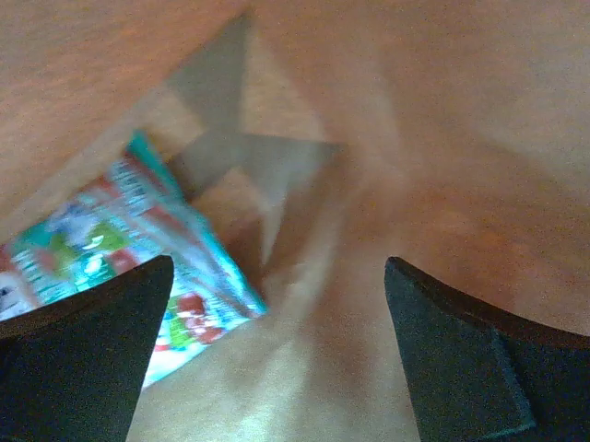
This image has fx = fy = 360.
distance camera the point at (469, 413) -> About 8.0 cm
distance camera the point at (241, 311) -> About 21.0 cm
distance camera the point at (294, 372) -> About 17.8 cm
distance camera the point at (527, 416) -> About 6.3 cm
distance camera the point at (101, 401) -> About 9.6 cm
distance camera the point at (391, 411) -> About 14.6 cm
